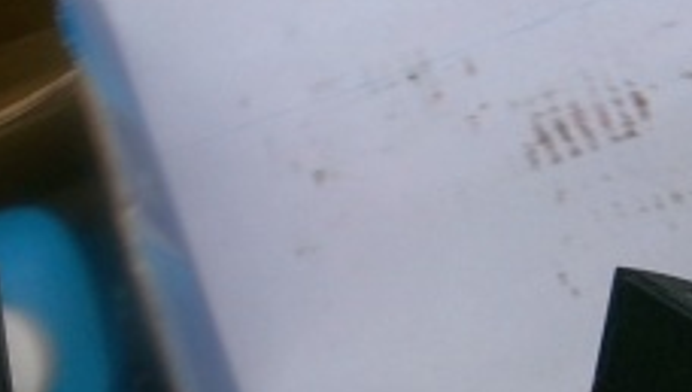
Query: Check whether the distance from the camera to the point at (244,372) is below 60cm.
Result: yes
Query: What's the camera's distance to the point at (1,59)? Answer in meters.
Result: 0.336m
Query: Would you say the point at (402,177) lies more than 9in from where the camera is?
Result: yes
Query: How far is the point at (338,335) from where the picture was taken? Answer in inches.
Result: 14.2in
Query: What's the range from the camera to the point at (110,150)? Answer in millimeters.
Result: 191mm
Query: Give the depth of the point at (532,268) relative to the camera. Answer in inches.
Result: 14.9in
